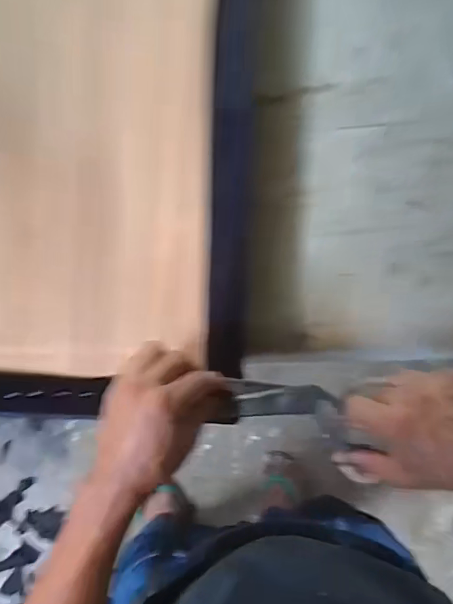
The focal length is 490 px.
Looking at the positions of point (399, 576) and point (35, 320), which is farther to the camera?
point (35, 320)

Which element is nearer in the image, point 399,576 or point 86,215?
point 399,576

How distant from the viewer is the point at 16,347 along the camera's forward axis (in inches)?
18.84

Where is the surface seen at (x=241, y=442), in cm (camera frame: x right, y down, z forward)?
(3.5, 38.1, 124.4)

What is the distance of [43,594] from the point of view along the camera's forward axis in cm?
30.5

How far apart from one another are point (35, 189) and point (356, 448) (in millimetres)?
396

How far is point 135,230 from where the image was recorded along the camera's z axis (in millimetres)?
491

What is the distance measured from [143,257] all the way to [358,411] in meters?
0.244

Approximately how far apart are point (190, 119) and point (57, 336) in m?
0.246

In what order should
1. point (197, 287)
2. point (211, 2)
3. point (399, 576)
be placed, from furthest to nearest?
1. point (211, 2)
2. point (197, 287)
3. point (399, 576)

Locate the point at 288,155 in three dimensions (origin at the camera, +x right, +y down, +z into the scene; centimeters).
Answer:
(5.6, -13.4, 53.8)

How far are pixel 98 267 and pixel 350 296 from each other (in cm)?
26.3

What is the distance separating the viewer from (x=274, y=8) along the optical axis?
564 mm

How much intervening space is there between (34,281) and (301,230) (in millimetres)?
275

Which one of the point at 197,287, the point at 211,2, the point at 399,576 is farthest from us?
the point at 211,2

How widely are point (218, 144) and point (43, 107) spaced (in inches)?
7.08

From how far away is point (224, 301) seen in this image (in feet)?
1.576

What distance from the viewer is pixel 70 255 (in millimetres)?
491

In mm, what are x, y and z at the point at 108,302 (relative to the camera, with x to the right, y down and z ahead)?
(-118, 6, 479)

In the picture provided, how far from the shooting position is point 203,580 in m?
0.352

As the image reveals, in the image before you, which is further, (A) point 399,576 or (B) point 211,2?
(B) point 211,2

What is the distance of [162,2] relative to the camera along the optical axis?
1.801ft

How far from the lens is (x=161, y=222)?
49.3 centimetres
